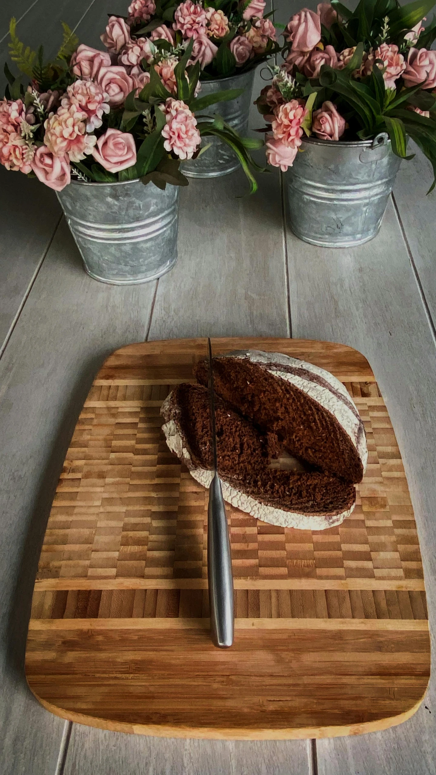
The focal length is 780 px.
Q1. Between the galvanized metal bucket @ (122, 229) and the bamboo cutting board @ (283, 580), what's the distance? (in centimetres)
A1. 43.2

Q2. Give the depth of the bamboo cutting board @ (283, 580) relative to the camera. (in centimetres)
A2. 64.3

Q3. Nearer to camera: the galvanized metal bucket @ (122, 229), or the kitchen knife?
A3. kitchen knife

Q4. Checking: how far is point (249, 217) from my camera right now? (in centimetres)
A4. 106.7

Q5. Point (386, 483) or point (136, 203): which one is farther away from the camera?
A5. point (136, 203)

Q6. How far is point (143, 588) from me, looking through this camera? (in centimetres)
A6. 64.6

